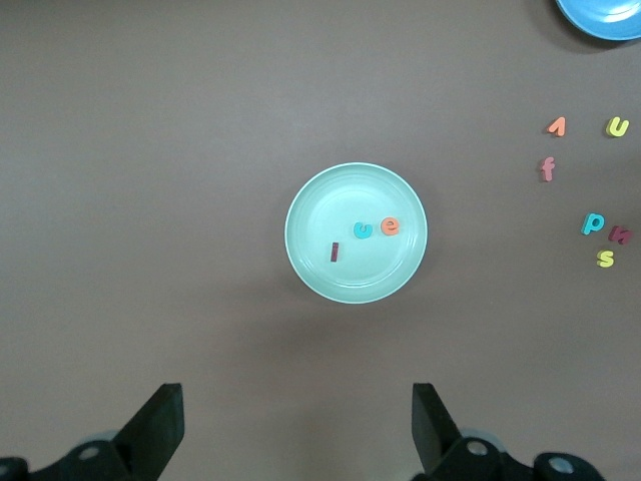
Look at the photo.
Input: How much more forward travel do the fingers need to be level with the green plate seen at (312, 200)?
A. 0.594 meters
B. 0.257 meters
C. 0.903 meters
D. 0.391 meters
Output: D.
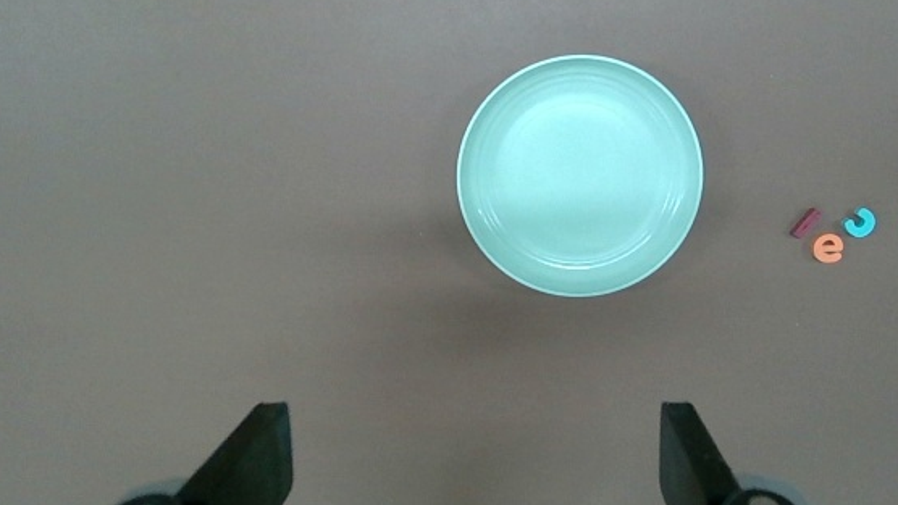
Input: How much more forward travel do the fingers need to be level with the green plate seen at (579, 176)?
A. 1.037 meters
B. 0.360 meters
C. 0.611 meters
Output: B.
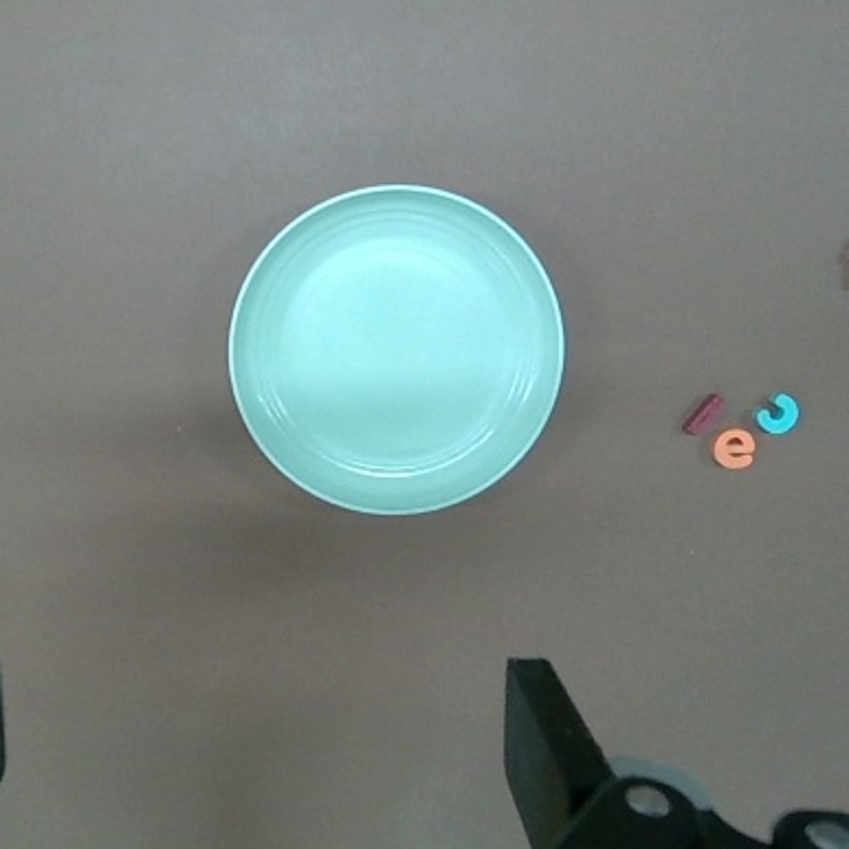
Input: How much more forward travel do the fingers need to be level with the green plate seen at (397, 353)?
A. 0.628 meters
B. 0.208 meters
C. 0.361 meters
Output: C.
